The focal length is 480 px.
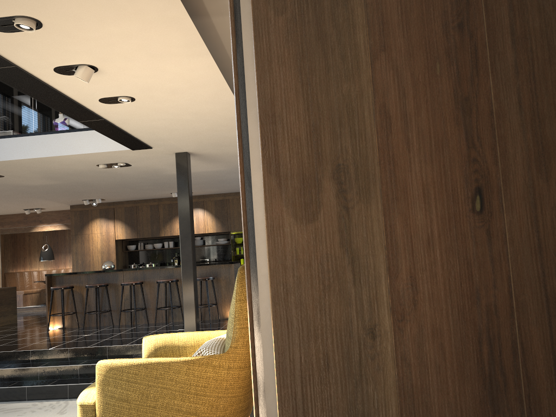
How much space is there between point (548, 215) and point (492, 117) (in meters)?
0.28

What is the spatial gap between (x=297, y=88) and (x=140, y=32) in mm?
2405

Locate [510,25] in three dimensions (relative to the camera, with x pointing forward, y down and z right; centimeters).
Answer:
(123, -49, 60)

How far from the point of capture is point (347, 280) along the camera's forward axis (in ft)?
4.02

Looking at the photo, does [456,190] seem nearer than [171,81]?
Yes

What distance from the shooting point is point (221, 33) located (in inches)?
159

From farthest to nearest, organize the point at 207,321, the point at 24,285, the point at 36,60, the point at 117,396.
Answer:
1. the point at 24,285
2. the point at 207,321
3. the point at 36,60
4. the point at 117,396

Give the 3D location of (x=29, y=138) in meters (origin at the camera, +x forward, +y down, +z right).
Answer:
(6.78, -1.07, -3.50)

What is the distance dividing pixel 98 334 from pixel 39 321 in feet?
11.2

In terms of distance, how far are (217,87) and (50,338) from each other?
5.64 metres

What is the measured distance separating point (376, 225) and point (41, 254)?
542 inches

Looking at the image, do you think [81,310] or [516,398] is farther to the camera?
[81,310]

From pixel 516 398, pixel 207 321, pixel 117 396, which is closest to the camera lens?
pixel 516 398

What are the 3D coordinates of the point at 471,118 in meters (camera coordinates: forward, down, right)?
(1.23, -0.25, 0.49)

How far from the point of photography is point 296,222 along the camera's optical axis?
4.09ft

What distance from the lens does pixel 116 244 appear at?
39.8 feet

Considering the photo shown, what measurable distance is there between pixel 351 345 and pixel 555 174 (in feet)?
2.18

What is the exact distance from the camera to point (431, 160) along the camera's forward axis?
1.23 m

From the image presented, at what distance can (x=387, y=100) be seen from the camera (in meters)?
1.25

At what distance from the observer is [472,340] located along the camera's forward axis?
1.19 meters

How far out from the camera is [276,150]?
1265mm

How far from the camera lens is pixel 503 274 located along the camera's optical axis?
46.9 inches

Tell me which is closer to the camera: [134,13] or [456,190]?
[456,190]
